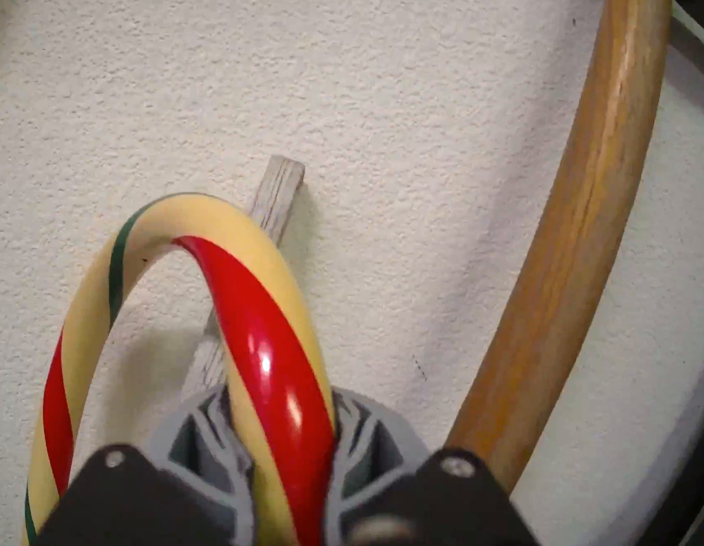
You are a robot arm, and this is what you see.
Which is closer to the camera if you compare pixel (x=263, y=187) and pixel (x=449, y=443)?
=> Pixel (x=449, y=443).
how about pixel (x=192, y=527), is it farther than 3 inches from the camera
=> No.
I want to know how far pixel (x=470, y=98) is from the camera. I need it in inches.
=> Approximately 9.0 inches.
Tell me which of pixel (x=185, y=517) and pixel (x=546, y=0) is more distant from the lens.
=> Pixel (x=546, y=0).
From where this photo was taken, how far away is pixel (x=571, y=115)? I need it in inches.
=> Approximately 9.4 inches.
